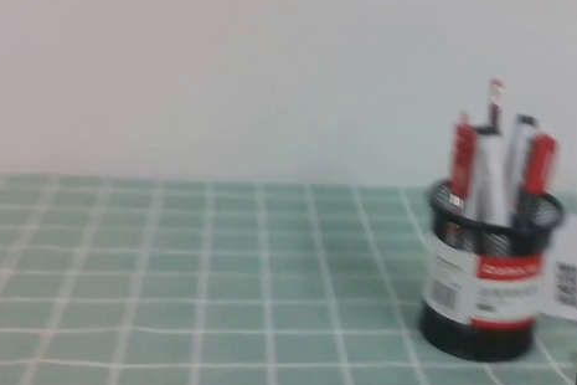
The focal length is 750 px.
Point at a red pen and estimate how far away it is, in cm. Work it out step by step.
Pixel: (540, 162)
Edges: (525, 228), (546, 134)
Span in pixels = √((546 − 525)² + (228 − 134)²) = 96 px
Physical span ≈ 6.4 cm
Distance from the camera = focal length × physical span ÷ span in pixels = 750 × 6.4 ÷ 96 = 50.0 cm
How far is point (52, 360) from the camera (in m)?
0.476
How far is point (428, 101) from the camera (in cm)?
75.1
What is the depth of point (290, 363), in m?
0.494
